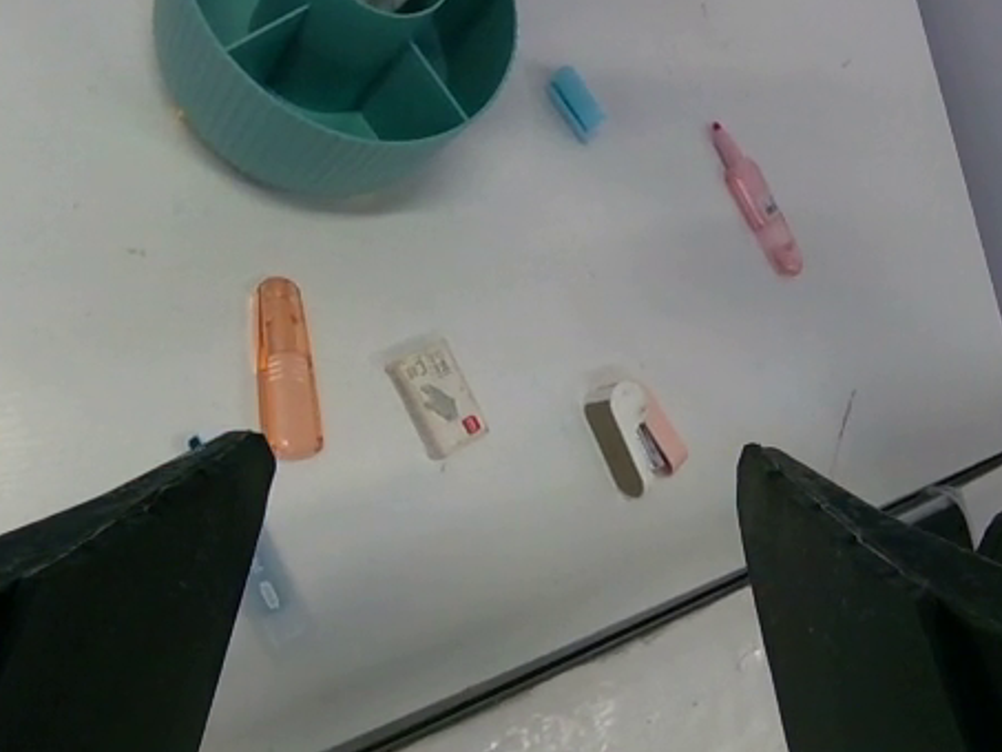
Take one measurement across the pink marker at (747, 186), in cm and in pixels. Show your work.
Real size ≈ 11.8 cm
Endpoints: (715, 123), (794, 275)
Size in pixels = √((794 − 715)² + (275 − 123)²) = 171 px
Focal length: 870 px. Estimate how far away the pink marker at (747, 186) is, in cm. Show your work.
Depth = focal length × real size / size in pixels = 870 × 11.8 / 171 = 60.0 cm
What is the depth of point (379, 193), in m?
0.452
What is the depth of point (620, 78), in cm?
55.4
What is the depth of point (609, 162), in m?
0.536
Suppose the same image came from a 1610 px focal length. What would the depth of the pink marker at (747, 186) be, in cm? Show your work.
Depth = focal length × real size / size in pixels = 1610 × 11.8 / 171 = 111.1 cm
